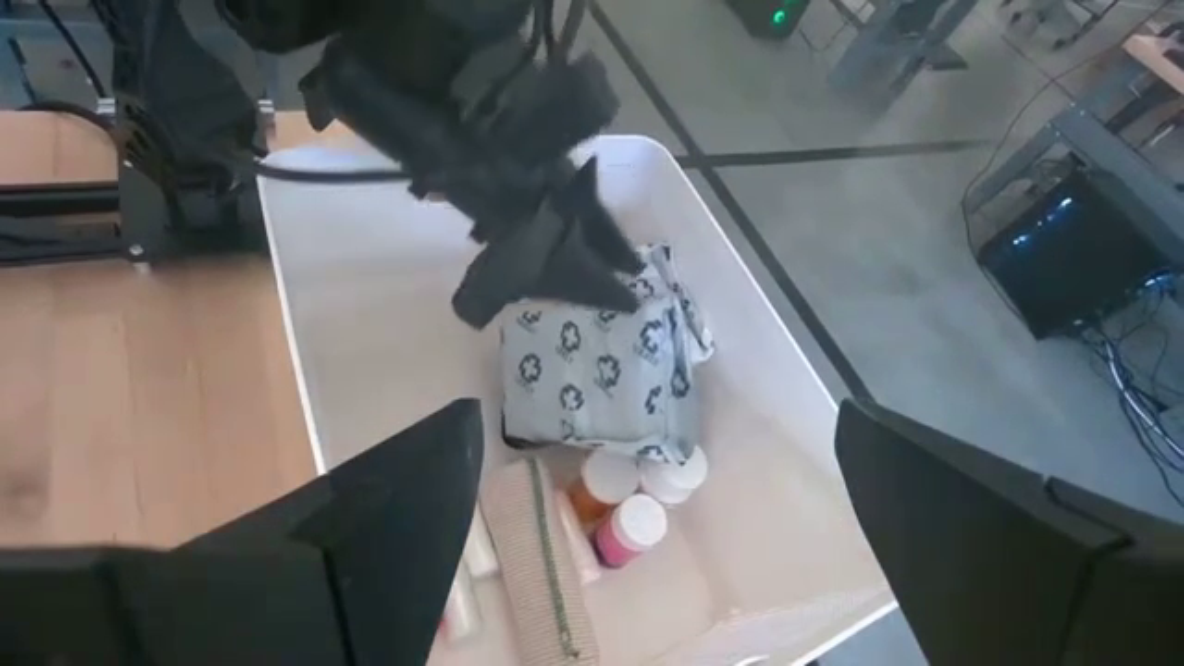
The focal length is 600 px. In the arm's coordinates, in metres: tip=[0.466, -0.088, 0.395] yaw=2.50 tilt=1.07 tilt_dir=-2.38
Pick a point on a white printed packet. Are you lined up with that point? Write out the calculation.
White printed packet: pixel (602, 361)
Going straight down, the gripper lands: below the image
Error right in the image ≈ 0.074 m
Error up in the image ≈ 0.217 m
Image right, in the arm's axes = (cos(yaw), sin(yaw)) = (cos(2.50), sin(2.50)) = (-0.801, 0.598)
Image up, in the arm's axes = (-sin(yaw), cos(yaw)) = (-0.598, -0.801)
Move = error right × image right + error up × image up = 0.074 × (-0.801, 0.598) + 0.217 × (-0.598, -0.801) = (-0.189, -0.130) m
New position = tip + move = (0.466, -0.088) + (-0.189, -0.130) = (0.277, -0.218) m
Distance to move = √((-0.189)² + (-0.130)²) = 0.229 m
Lined up (within 0.02 m)? 0.229 ≥ 0.02, so no
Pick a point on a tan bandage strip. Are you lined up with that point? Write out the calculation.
Tan bandage strip: pixel (546, 563)
Going straight down, the gripper lands: below the image
Error right in the image ≈ 0.060 m
Error up in the image ≈ 0.093 m
Image right, in the arm's axes = (cos(yaw), sin(yaw)) = (cos(2.50), sin(2.50)) = (-0.801, 0.598)
Image up, in the arm's axes = (-sin(yaw), cos(yaw)) = (-0.598, -0.801)
Move = error right × image right + error up × image up = 0.060 × (-0.801, 0.598) + 0.093 × (-0.598, -0.801) = (-0.104, -0.039) m
New position = tip + move = (0.466, -0.088) + (-0.104, -0.039) = (0.362, -0.127) m
Distance to move = √((-0.104)² + (-0.039)²) = 0.111 m
Lined up (within 0.02 m)? 0.111 ≥ 0.02, so no
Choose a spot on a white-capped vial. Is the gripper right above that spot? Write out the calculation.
White-capped vial: pixel (670, 470)
Going straight down, the gripper lands: below the image
Error right in the image ≈ 0.142 m
Error up in the image ≈ 0.156 m
Image right, in the arm's axes = (cos(yaw), sin(yaw)) = (cos(2.50), sin(2.50)) = (-0.801, 0.598)
Image up, in the arm's axes = (-sin(yaw), cos(yaw)) = (-0.598, -0.801)
Move = error right × image right + error up × image up = 0.142 × (-0.801, 0.598) + 0.156 × (-0.598, -0.801) = (-0.207, -0.040) m
New position = tip + move = (0.466, -0.088) + (-0.207, -0.040) = (0.259, -0.128) m
Distance to move = √((-0.207)² + (-0.040)²) = 0.211 m
Lined up (within 0.02 m)? 0.211 ≥ 0.02, so no
